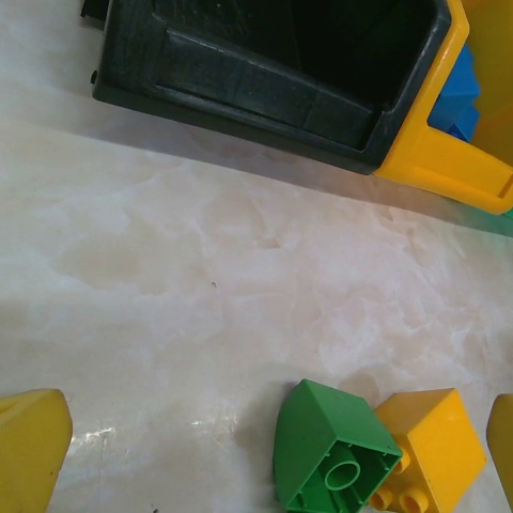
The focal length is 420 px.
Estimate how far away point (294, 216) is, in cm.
19.2
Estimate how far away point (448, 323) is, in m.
0.236
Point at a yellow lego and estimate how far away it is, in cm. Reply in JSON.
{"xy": [428, 422], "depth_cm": 15.4}
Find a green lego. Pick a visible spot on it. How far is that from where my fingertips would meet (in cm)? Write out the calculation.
Where the fingertips would meet: at (278, 413), depth ≈ 9.4 cm
Green lego: at (336, 454), depth ≈ 13.8 cm
Forward = object depth - fingertip depth = 13.8 - 9.4 = 4.4 cm
Right of the fingertips ≈ 1.9 cm
Down from the fingertips ≈ 3.0 cm
Total distance = sqrt(forward^2 + right^2 + down^2) = sqrt(4.4^2 + 1.9^2 + 3.0^2) = 5.7 cm
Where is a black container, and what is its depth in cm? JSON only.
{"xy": [332, 90], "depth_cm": 16.0}
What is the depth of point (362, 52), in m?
0.188
